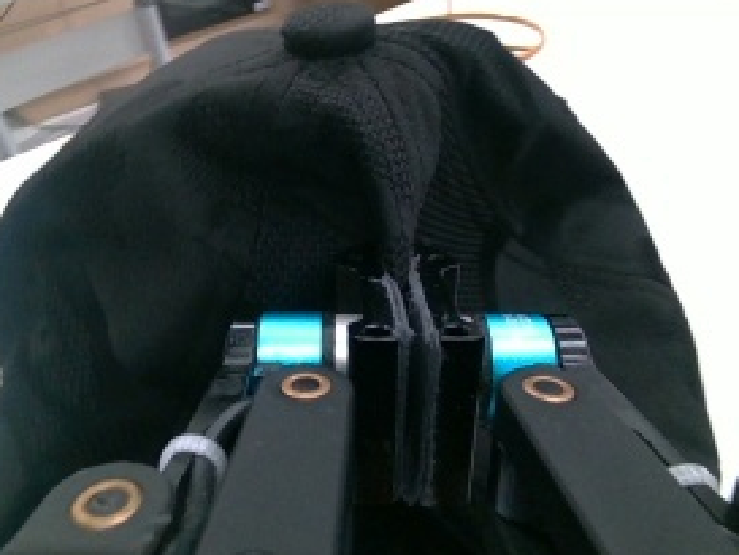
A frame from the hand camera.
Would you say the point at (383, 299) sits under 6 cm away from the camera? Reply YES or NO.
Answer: NO
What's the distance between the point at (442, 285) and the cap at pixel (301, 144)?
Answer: 3.2 cm
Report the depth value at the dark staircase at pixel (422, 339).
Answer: no dark staircase visible
